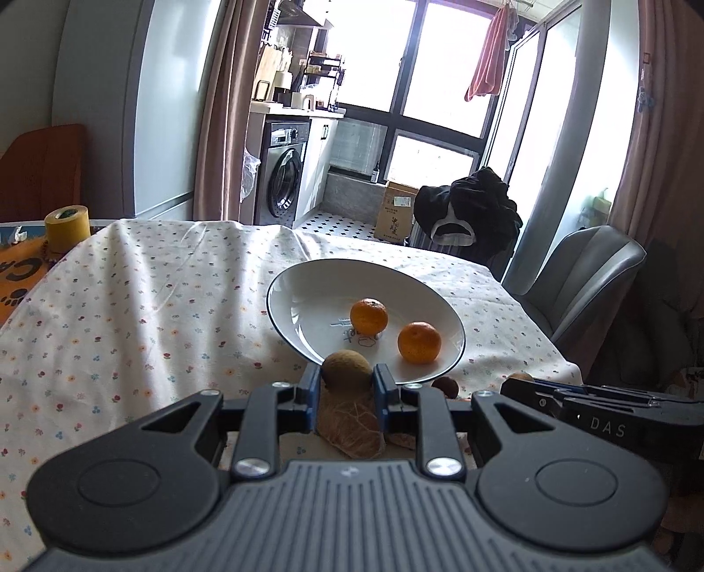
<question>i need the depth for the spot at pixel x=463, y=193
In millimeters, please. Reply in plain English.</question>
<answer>About 1189 mm from the camera.</answer>
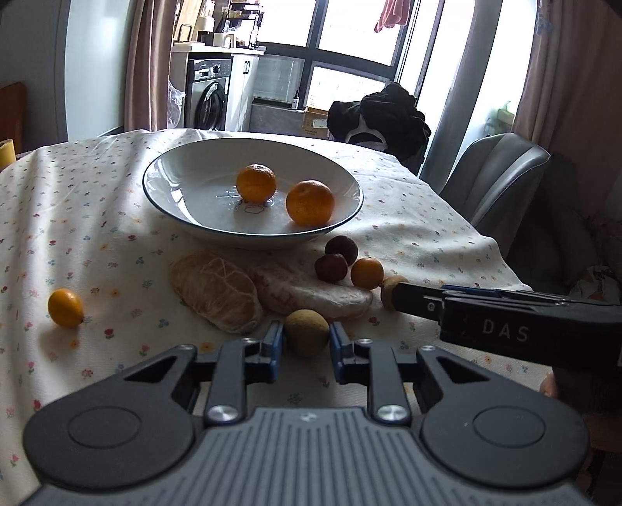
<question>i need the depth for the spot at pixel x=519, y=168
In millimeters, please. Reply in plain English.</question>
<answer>About 701 mm from the camera.</answer>
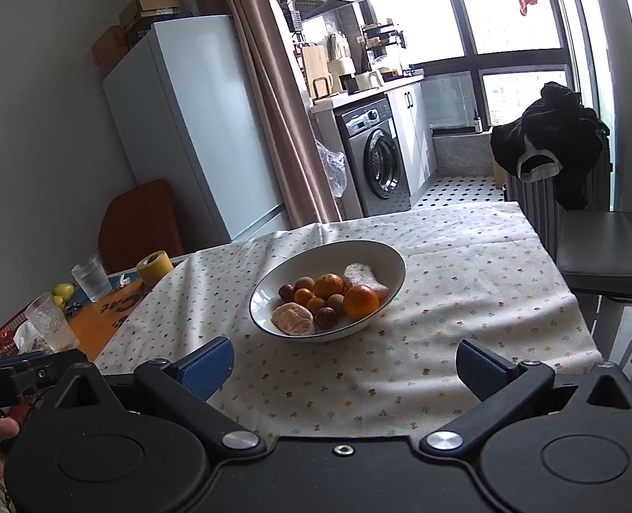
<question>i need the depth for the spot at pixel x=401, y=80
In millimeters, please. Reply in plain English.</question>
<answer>About 2315 mm from the camera.</answer>
